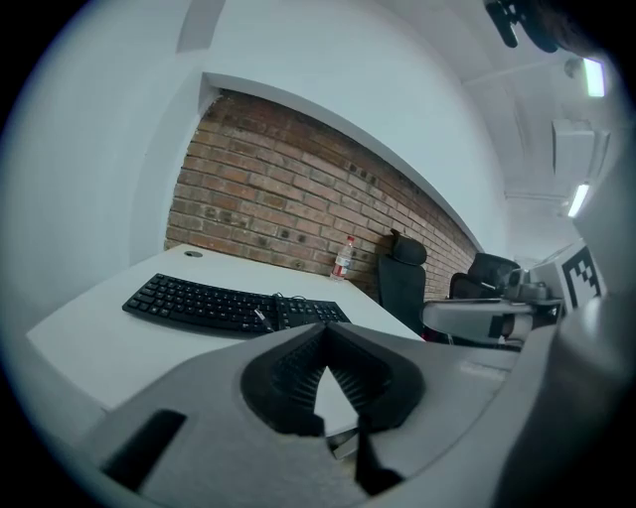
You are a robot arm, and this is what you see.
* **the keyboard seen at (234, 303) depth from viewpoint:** 26 centimetres
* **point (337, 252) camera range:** 77 centimetres
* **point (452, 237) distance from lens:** 122 centimetres
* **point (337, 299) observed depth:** 53 centimetres
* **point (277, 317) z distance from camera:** 28 centimetres
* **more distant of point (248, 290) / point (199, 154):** point (199, 154)
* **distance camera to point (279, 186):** 61 centimetres
